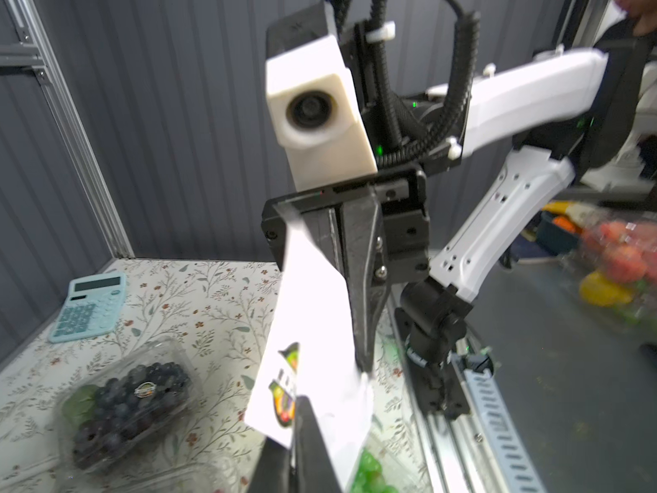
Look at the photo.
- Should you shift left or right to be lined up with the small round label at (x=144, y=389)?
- Left!
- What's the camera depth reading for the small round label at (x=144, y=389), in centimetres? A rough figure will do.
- The depth is 38 centimeters.
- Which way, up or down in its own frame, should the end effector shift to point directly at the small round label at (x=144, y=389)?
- Go down.
